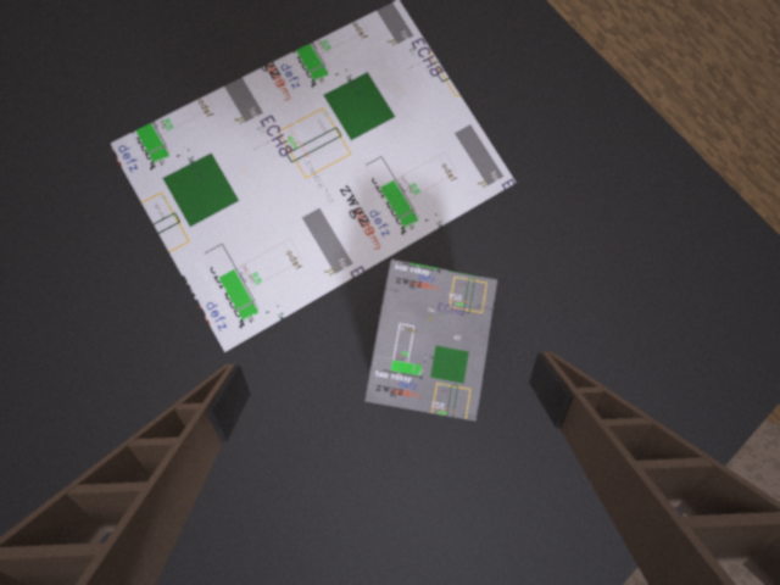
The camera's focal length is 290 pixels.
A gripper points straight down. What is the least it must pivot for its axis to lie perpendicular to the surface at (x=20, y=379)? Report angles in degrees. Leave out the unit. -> 0
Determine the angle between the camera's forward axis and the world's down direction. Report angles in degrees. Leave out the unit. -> 6
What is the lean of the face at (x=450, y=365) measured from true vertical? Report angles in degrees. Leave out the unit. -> 90
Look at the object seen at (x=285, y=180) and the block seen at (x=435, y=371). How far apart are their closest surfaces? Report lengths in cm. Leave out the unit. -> 1.6
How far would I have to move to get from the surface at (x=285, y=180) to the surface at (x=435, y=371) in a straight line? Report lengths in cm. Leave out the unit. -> 20.8
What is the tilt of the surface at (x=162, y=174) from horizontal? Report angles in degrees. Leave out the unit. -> 0
